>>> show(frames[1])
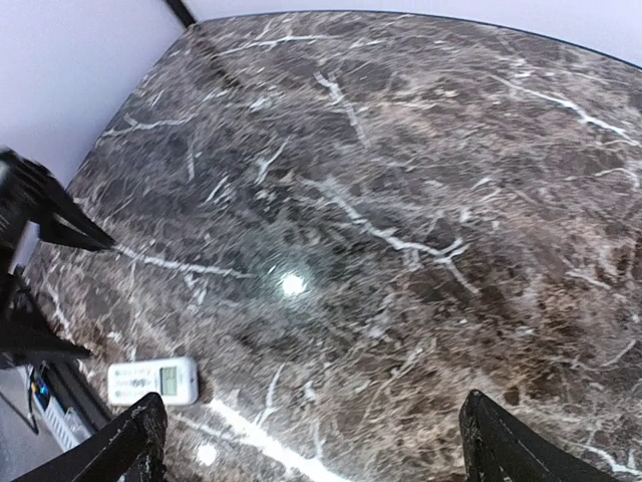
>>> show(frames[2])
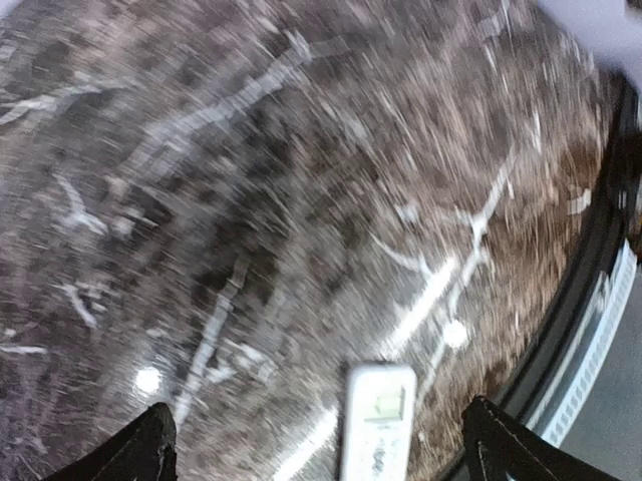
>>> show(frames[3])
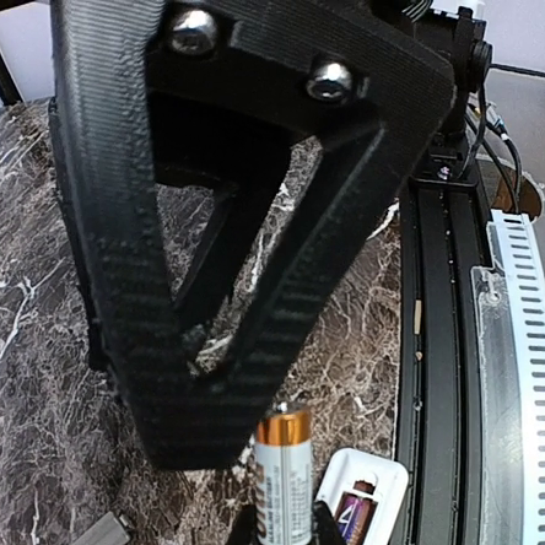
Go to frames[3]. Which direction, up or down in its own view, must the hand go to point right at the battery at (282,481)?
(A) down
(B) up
(B)
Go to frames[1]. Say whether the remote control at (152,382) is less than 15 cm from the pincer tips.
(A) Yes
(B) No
(B)
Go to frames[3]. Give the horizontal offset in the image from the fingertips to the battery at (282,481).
0.1 cm to the left
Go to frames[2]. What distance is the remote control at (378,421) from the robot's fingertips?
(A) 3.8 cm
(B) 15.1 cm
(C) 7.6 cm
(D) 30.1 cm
(B)
